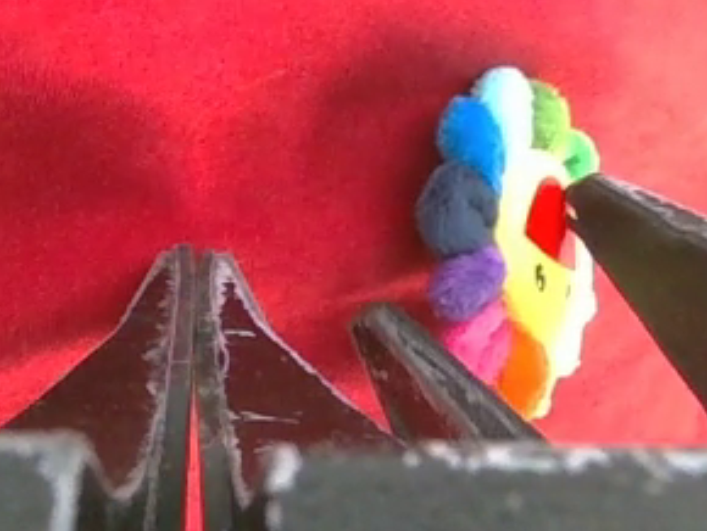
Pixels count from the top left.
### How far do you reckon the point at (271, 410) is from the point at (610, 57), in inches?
Roughly 6.5 inches in a straight line.

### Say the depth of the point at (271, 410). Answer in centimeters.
Looks like 8.5 centimeters.

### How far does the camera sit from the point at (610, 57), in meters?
I'd estimate 0.224 meters.

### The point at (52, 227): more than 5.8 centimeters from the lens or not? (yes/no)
yes

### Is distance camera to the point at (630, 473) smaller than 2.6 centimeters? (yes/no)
no

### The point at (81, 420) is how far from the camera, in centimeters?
Depth: 8.1 centimeters.

